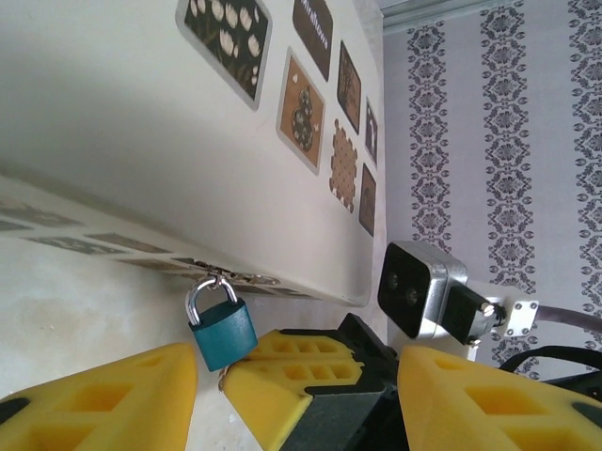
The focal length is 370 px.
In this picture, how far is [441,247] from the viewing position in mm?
697

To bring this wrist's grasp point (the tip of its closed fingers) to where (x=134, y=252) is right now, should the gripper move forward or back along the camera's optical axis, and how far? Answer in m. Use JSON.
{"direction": "forward", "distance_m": 0.029}

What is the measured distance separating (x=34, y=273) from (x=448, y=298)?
0.174 metres

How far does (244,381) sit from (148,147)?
12.0 centimetres

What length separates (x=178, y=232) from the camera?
0.288 feet

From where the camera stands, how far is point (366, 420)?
17.3 cm

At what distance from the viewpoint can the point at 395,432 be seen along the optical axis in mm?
179

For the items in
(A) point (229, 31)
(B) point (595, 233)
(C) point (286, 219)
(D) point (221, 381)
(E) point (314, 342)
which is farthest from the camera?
(B) point (595, 233)

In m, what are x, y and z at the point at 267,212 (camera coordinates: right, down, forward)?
(-0.009, -0.005, 0.123)

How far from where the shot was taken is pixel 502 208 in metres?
0.656

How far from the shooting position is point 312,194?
157 millimetres

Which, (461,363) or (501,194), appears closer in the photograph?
(461,363)

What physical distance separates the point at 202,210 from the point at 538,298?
27.42 inches

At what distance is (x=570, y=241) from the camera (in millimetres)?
608

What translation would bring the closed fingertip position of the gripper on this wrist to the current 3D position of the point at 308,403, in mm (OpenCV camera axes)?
(5, 39, 61)

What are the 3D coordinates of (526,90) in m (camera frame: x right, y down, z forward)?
(0.411, -0.245, 0.650)

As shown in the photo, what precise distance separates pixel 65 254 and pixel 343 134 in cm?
14.1

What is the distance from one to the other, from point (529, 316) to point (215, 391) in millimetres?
179

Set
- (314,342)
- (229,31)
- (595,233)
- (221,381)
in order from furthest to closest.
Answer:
(595,233) → (314,342) → (221,381) → (229,31)

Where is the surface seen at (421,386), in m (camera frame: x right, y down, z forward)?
(0.027, 0.034, 0.078)

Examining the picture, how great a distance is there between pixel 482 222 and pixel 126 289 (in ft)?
2.138

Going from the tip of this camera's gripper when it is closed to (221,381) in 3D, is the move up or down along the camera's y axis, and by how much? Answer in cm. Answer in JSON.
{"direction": "down", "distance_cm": 3.6}

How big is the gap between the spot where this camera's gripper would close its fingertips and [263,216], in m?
0.048

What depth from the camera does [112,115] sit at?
0.073 meters

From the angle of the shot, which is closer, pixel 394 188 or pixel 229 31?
pixel 229 31

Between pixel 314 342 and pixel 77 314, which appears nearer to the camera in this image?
pixel 77 314

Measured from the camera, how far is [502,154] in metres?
0.661
